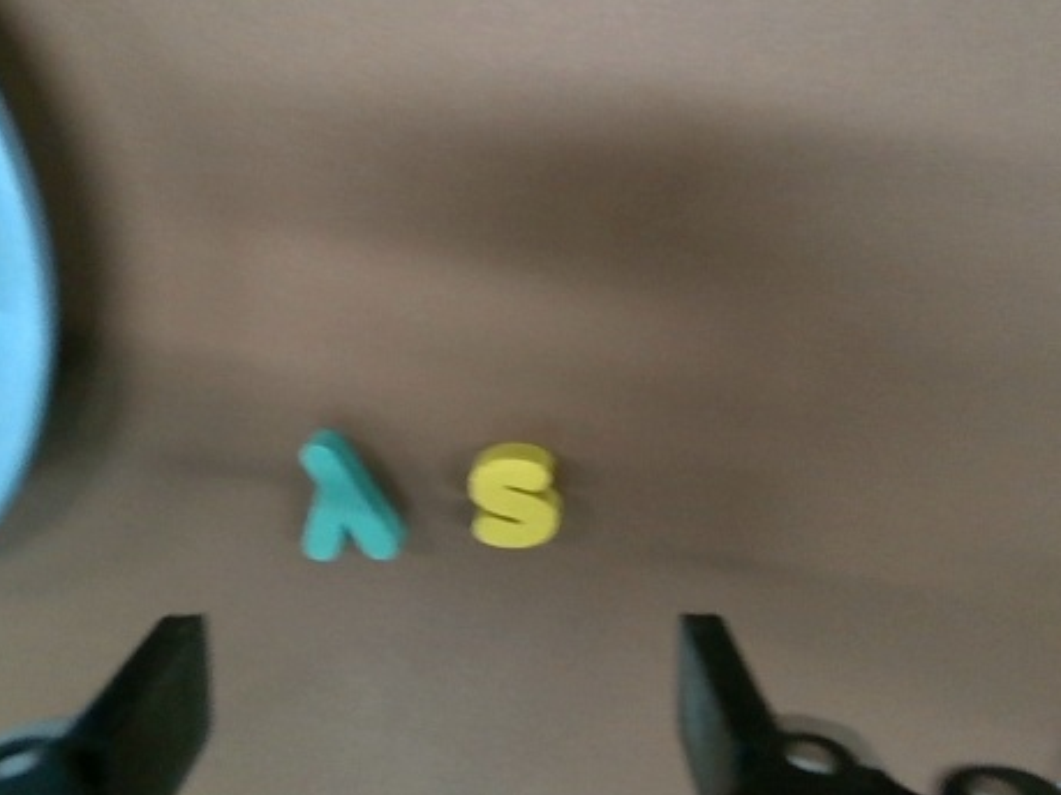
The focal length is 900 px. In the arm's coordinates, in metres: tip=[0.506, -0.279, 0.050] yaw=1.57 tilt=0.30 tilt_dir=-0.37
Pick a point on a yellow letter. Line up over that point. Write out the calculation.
Yellow letter: at (509, 484)
Spot straight below the gripper: (479, 490)
Error right in the image ≈ 0.007 m
Error up in the image ≈ 0.001 m
Image right, in the arm's axes = (cos(yaw), sin(yaw)) = (cos(1.57), sin(1.57)) = (0.001, 1.000)
Image up, in the arm's axes = (-sin(yaw), cos(yaw)) = (-1.000, 0.001)
Move = error right × image right + error up × image up = 0.007 × (0.001, 1.000) + 0.001 × (-1.000, 0.001) = (-0.001, 0.007) m
Target = tip + move = (0.506, -0.279) + (-0.001, 0.007) = (0.505, -0.272) m
Length of the move = √((-0.001)² + 0.007²) = 0.007 m
Lined up already (within 0.02 m)? 0.007 < 0.02, so yes
